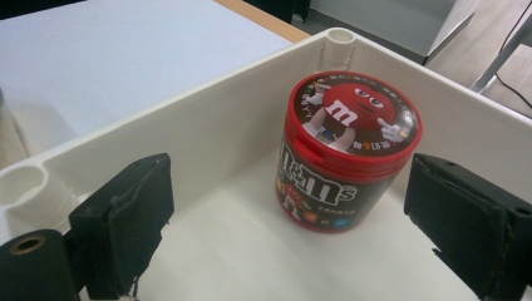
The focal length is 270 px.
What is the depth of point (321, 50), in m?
0.171
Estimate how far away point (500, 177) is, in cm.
13.7
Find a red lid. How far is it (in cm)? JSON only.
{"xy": [353, 127], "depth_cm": 12.1}
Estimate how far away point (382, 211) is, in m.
0.179
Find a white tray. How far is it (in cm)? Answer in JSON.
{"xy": [237, 253], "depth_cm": 15.7}
